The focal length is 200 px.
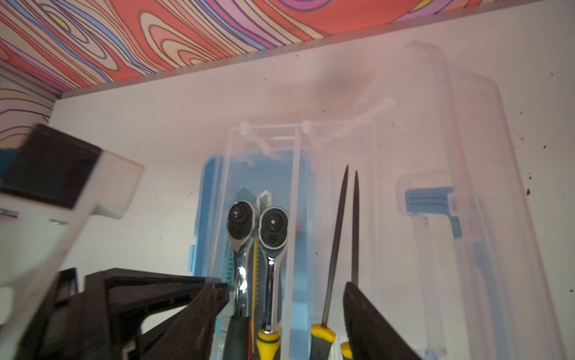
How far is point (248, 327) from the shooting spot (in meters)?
0.150

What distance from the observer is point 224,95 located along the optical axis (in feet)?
1.338

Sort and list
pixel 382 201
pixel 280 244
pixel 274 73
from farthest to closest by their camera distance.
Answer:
pixel 274 73, pixel 382 201, pixel 280 244

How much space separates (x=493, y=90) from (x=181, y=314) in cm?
42.9

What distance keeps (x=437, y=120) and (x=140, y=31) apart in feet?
1.850

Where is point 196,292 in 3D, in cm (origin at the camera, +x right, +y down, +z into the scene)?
(-5.6, 7.4, 14.0)

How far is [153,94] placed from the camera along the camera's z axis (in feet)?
1.526

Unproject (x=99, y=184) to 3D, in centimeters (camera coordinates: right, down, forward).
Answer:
(-8.9, 0.2, 10.1)

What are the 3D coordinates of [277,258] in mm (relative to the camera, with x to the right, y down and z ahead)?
(1, 57, 155)

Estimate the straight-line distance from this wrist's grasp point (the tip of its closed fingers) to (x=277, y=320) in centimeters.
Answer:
7.1

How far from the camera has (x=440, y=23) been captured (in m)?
0.324

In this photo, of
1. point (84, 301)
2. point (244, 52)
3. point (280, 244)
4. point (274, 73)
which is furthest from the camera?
point (244, 52)

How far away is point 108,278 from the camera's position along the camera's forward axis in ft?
0.401

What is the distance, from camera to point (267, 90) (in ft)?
1.255

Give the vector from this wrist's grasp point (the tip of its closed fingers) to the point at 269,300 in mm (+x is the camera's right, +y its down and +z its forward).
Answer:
(-4, 34, 56)

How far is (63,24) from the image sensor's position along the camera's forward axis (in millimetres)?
403

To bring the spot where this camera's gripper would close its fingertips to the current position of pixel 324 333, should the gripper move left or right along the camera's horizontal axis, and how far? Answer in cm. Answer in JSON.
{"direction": "right", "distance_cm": 3.4}

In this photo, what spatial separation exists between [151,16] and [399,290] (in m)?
0.591

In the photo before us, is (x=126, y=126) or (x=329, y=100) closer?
(x=329, y=100)

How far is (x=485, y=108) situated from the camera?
27.8cm

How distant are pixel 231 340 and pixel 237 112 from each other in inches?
13.30

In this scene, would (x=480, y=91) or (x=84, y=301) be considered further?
(x=480, y=91)

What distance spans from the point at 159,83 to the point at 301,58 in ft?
1.091

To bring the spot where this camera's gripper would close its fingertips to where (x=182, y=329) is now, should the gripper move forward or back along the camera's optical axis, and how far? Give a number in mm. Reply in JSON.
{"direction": "back", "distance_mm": 27}

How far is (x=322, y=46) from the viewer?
37.3cm

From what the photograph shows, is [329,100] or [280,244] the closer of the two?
[280,244]

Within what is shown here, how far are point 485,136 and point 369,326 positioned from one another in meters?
0.337
